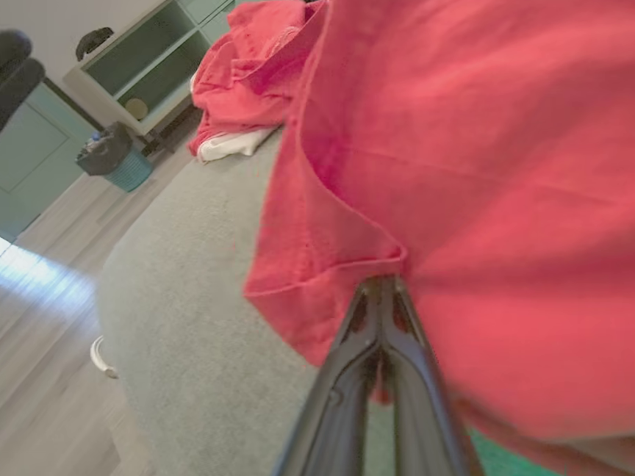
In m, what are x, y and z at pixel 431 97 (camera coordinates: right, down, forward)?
(0.030, -0.037, 0.093)

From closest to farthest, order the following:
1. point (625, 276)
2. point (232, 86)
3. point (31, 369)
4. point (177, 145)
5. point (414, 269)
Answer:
point (625, 276) → point (414, 269) → point (232, 86) → point (31, 369) → point (177, 145)

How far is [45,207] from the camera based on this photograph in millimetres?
2839

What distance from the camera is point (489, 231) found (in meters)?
0.080

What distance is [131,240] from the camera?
0.386 metres

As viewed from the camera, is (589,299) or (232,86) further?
(232,86)

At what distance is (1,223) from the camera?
272.9 cm

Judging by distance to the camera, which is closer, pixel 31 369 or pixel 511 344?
pixel 511 344

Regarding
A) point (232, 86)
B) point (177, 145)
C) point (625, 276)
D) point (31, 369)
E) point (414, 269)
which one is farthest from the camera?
point (177, 145)

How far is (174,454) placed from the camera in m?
0.188

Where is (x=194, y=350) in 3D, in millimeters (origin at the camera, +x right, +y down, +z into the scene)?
(-68, 63, 212)

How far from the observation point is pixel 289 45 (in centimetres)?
26.9

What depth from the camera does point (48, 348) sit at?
1.382 m

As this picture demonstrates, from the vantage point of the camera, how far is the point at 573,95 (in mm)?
69

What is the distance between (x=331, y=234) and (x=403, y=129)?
1.37 inches

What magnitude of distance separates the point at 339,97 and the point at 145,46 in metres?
2.090

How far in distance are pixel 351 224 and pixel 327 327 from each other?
31mm

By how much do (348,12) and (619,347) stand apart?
0.113 meters

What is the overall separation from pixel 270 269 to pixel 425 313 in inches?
1.97

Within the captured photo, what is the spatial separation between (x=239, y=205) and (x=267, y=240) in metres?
0.156

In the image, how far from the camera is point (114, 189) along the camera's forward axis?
86.53 inches

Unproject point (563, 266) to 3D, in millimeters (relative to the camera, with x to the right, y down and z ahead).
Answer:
(51, 6, 67)

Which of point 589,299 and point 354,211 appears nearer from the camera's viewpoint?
point 589,299
